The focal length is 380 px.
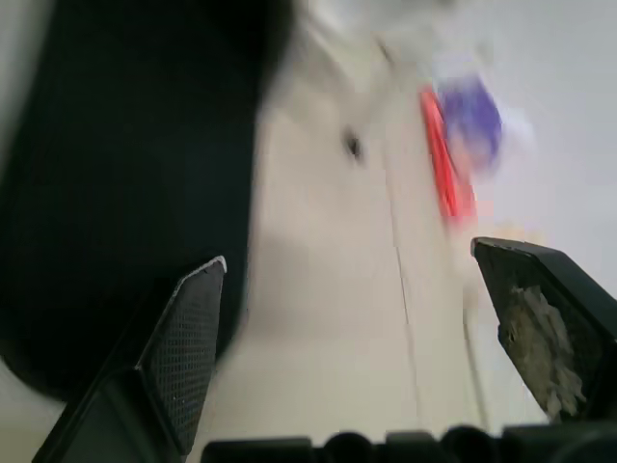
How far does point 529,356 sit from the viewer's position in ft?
0.244

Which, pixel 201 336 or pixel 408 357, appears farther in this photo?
pixel 408 357

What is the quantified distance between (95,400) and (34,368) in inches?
0.96

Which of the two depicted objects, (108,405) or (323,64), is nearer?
(108,405)

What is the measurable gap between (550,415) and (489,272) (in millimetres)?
34

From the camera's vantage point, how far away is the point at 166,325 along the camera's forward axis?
6.6cm

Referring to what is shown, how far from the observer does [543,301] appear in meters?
0.070

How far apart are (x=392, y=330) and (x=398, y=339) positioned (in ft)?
0.040

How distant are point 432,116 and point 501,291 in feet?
1.676

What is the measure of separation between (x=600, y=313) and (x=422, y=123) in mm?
512

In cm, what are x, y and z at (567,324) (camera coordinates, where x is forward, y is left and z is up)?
(6.4, -4.4, -1.5)

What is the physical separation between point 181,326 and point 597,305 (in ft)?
0.240

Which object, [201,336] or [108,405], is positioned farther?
[201,336]

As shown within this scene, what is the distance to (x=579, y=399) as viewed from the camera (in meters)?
0.061

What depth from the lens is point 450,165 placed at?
53.5cm

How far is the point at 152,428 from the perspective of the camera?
0.062 meters

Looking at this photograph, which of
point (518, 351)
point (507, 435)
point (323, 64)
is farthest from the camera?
point (323, 64)

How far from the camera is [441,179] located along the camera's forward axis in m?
0.523

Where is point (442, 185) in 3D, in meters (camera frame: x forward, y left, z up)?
(0.521, -0.181, 0.068)

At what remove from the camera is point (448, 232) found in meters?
0.502

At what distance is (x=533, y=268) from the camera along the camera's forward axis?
73 mm

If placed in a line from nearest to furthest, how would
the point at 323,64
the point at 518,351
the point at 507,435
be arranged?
the point at 507,435 → the point at 518,351 → the point at 323,64

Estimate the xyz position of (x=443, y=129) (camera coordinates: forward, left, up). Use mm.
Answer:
(550, -194, 154)
